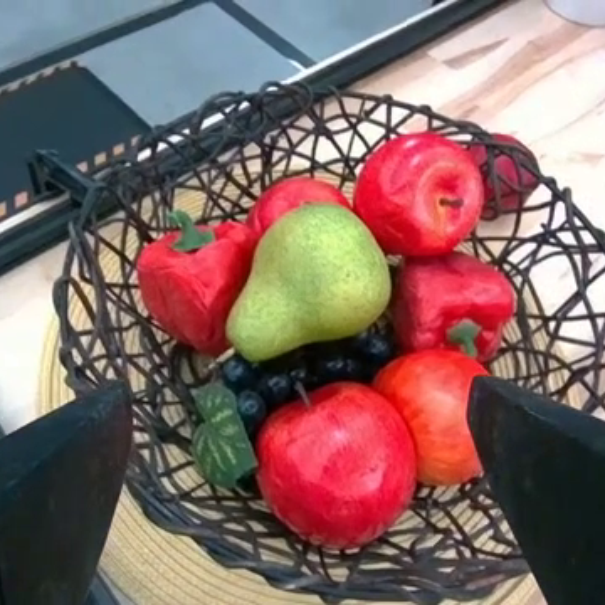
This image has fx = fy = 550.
If a caption for this image read 'the red pepper at 195,263 is on the left, the red apple at 336,444 is on the right', would the caption contain an error?
[1] yes [2] no
-> 2
Turn the photo upside down with a half-turn. Is the red pepper at 195,263 then to the left or right of the small red fruit at 419,192?
[1] left [2] right
-> 2
Suppose a sheet of paper hides the photo's right half. Would most of the small red fruit at 419,192 be hidden?
[1] no [2] yes
-> 2
